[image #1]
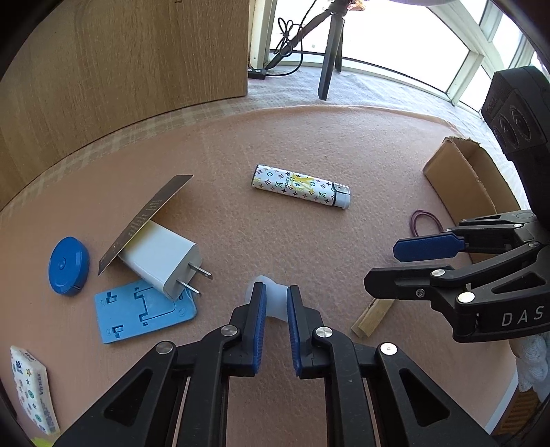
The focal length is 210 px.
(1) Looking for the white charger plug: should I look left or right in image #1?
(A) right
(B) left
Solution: (B) left
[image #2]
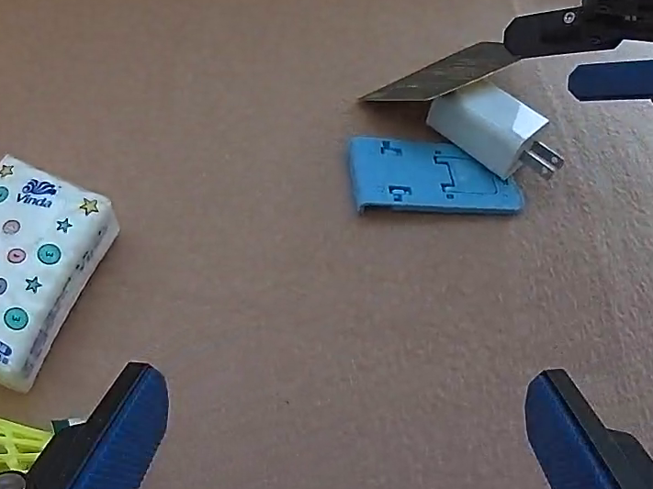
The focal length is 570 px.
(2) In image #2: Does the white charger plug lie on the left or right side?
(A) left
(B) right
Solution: (B) right
